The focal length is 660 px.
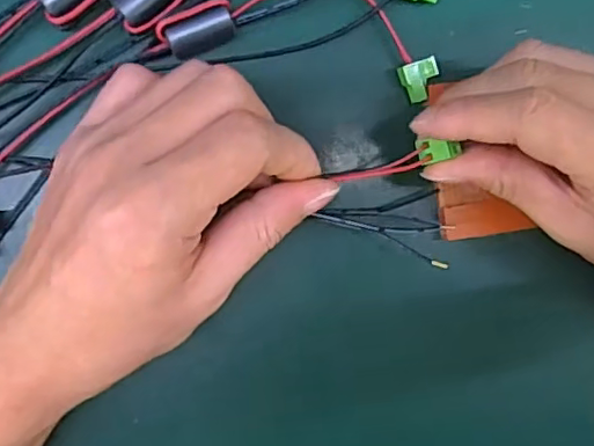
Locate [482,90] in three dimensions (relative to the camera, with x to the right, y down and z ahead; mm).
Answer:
(70, -50, 242)

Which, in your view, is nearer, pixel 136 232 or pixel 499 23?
pixel 136 232

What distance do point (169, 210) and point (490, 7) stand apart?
0.191 meters

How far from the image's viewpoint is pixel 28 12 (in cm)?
28.2

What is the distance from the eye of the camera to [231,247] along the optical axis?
10.07 inches

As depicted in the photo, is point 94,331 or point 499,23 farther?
point 499,23

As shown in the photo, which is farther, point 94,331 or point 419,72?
point 419,72

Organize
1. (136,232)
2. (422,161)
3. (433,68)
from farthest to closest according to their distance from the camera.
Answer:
(433,68) → (422,161) → (136,232)

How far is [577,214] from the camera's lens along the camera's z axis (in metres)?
0.253

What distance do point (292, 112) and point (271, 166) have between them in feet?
0.248

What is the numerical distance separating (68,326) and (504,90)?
173mm

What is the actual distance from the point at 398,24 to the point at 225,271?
0.137 metres

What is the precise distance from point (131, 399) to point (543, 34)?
0.258 meters

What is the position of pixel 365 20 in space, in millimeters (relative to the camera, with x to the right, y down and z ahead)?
(31, -93, 295)

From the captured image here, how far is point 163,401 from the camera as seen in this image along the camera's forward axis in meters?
0.310

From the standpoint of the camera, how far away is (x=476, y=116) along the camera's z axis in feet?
0.775

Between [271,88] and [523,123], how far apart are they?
0.122 m

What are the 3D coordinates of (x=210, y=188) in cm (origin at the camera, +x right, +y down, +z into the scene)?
(-2.8, -1.2, 22.4)

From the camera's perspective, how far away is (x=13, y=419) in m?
0.247

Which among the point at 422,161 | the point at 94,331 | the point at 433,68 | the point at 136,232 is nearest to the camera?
the point at 136,232

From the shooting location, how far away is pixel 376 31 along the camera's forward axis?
29.7cm

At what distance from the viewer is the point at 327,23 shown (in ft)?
0.967

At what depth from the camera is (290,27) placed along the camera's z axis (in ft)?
0.962
